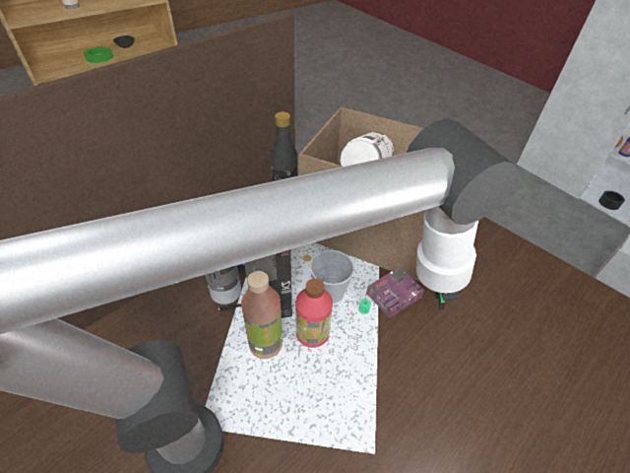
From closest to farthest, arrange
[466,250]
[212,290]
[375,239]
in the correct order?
[466,250], [212,290], [375,239]

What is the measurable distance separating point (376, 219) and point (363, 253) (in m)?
0.47

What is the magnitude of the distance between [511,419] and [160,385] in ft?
1.76

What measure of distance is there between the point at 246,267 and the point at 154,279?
326mm

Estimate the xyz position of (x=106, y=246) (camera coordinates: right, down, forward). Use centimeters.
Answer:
(-14.3, 0.7, 27.2)

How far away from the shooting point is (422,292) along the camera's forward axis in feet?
2.52

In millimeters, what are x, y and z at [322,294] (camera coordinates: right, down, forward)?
(12, 90, 623)

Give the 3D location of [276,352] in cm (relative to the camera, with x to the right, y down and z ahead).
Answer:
(-6.7, 20.0, 68.6)

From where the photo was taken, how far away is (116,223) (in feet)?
0.93

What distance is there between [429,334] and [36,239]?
0.64m

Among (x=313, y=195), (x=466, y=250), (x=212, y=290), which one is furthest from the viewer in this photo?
(x=212, y=290)

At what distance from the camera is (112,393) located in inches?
14.27

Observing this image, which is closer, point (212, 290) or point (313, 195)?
point (313, 195)

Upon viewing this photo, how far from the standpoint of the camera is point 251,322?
60.7 centimetres

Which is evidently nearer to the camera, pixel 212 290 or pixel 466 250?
pixel 466 250

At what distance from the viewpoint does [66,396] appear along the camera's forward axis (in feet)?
1.08

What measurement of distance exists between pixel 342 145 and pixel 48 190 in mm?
658

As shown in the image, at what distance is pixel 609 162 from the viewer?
6.918 ft

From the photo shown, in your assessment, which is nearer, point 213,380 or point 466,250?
point 466,250

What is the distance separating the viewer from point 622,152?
1.90 m

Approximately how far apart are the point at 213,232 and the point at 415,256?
54.7 cm

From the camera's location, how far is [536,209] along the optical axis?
2057mm

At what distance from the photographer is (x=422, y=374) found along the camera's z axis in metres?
0.68
